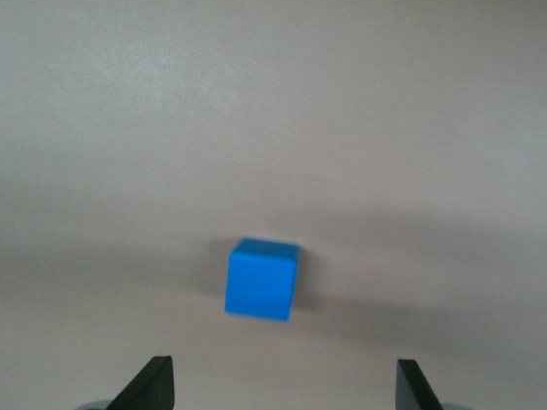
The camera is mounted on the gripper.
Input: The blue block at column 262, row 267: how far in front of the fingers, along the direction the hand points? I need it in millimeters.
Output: About 123 mm.
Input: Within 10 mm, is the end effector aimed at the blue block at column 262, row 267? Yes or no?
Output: No.
